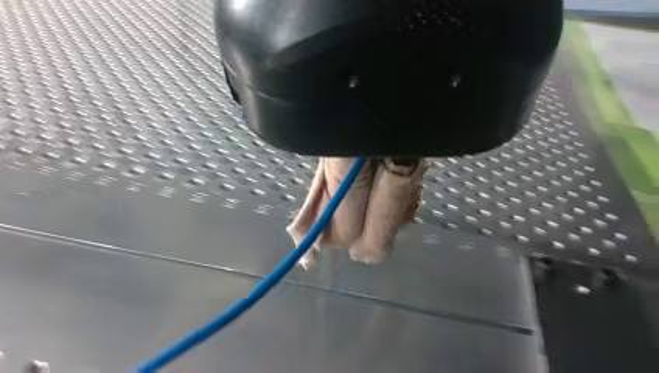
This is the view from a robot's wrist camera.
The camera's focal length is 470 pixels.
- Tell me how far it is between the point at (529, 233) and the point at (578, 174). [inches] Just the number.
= 3.8
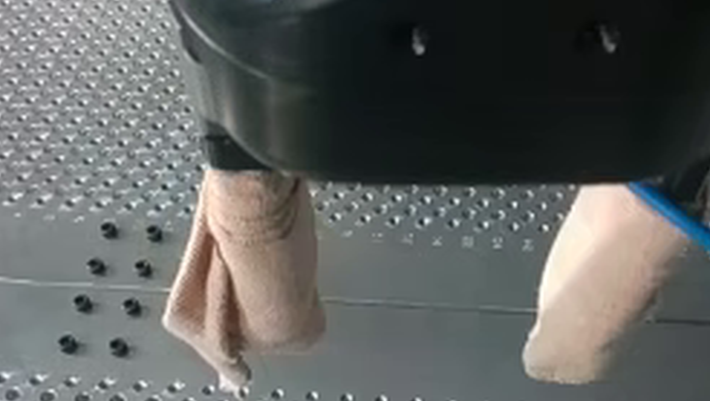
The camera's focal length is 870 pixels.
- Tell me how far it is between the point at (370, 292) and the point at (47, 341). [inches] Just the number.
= 7.7
